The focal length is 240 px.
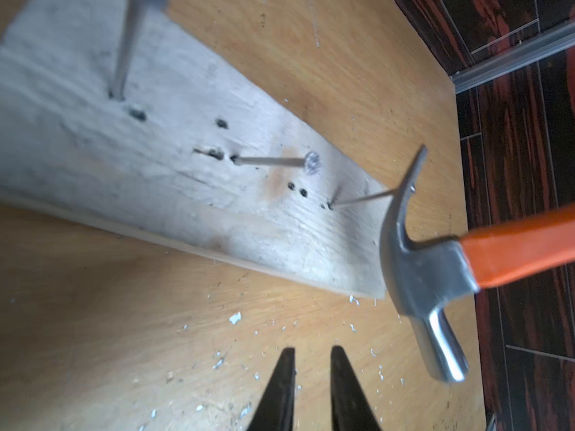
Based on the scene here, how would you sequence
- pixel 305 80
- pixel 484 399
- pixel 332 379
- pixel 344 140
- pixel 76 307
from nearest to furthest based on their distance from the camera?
pixel 332 379
pixel 76 307
pixel 305 80
pixel 344 140
pixel 484 399

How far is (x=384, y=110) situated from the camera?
305mm

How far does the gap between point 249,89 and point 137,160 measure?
0.065m

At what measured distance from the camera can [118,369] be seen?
116 mm

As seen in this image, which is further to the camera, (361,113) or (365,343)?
(361,113)

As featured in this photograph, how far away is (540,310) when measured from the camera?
444 mm

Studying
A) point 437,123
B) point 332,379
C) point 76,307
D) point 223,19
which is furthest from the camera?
point 437,123

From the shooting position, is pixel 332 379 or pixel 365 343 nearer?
pixel 332 379

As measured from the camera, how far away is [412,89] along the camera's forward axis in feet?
1.222

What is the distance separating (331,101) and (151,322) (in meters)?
0.219

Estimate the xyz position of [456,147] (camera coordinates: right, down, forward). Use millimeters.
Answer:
(365, -138, 500)

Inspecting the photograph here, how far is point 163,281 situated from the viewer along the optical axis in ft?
0.430

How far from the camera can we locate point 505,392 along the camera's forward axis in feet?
1.565

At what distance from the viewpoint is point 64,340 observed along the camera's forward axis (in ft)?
0.352

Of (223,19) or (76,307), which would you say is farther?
(223,19)

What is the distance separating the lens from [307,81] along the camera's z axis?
0.713ft

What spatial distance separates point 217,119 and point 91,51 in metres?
0.045

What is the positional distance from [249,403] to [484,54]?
71.9 centimetres

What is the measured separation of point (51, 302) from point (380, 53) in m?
0.380

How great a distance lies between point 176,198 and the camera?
10.5 centimetres

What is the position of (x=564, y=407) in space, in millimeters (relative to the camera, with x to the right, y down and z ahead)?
(523, 340, 412)

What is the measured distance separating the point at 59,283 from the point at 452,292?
0.170m

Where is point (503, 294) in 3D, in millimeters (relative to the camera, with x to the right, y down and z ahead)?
(467, 160, 489)
